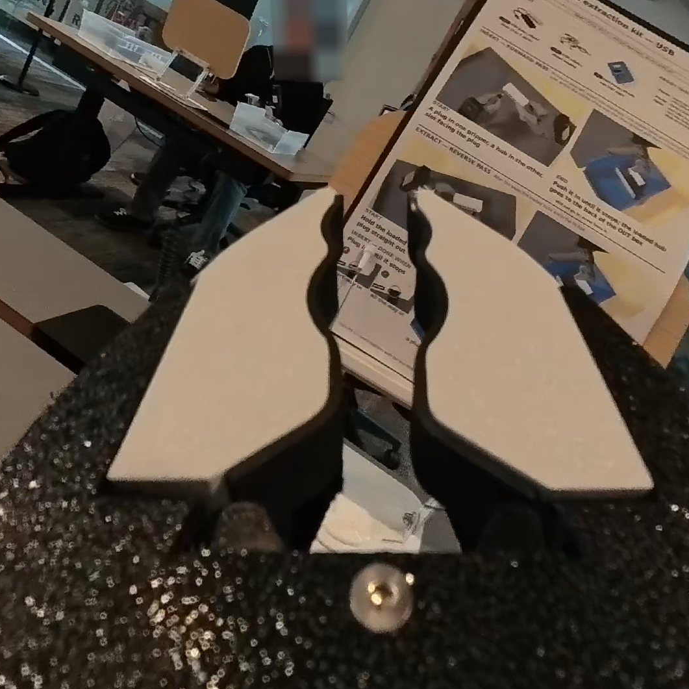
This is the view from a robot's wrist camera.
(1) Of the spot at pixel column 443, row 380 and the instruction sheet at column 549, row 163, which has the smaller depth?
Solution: The spot at pixel column 443, row 380
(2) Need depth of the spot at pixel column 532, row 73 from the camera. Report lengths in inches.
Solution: 17.6in
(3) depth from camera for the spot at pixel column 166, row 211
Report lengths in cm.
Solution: 275.1cm
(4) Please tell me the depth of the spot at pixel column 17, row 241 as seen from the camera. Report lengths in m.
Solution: 0.660m
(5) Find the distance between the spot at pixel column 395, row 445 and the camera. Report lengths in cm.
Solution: 203.9cm
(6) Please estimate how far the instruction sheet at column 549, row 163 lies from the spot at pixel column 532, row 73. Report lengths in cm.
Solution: 9.2cm
